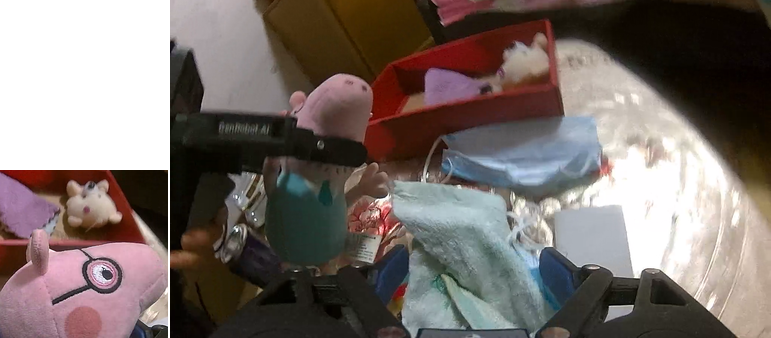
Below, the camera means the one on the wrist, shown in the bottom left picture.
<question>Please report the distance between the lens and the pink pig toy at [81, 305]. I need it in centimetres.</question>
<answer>9.6</answer>
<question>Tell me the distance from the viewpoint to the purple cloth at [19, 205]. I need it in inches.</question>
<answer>12.6</answer>
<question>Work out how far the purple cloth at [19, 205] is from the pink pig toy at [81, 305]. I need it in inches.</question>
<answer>10.3</answer>
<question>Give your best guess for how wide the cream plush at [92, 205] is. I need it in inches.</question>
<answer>3.3</answer>
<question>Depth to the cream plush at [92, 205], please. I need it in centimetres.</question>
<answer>33.2</answer>
